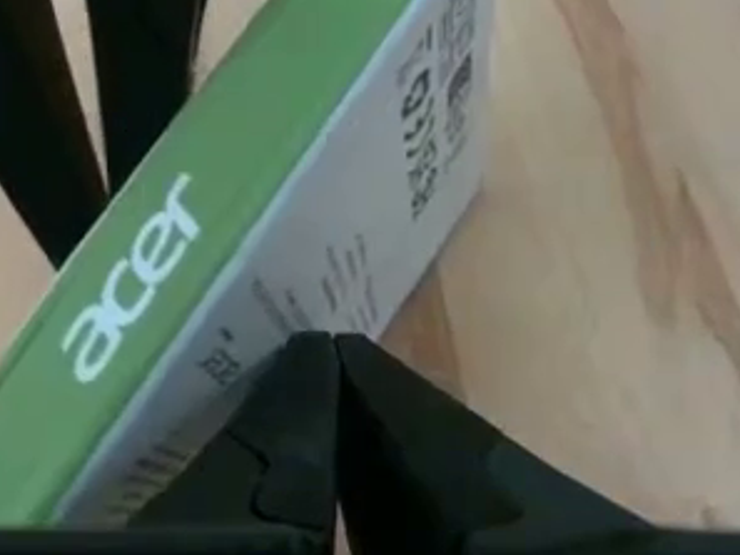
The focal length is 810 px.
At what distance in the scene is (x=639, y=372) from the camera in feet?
0.483

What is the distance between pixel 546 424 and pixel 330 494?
8.8cm

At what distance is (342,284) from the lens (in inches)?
4.42

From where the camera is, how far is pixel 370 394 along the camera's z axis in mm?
86

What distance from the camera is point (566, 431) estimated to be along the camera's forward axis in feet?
0.479

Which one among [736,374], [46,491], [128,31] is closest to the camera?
[46,491]

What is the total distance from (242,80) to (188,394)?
0.112 feet

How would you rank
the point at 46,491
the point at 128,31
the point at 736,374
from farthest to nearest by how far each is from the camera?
the point at 736,374 > the point at 128,31 > the point at 46,491

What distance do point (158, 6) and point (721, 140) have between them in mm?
113

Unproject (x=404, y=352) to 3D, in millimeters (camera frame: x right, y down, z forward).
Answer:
(6, 14, 159)

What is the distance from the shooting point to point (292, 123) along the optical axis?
84 millimetres

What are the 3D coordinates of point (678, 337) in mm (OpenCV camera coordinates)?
(52, 10, 148)

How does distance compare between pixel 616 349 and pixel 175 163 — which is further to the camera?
pixel 616 349

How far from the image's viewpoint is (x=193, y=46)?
98 mm

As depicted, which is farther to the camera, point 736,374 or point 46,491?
point 736,374

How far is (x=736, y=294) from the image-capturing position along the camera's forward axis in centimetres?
14.9

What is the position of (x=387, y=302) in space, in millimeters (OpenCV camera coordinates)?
(2, 4, 141)

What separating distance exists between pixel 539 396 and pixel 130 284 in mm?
90

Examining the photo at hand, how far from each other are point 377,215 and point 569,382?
5.7 cm

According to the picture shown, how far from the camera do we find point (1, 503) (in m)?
0.072

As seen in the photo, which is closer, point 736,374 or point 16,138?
point 16,138

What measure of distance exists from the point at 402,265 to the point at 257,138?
5.8 cm

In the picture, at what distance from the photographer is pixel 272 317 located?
9.4 cm
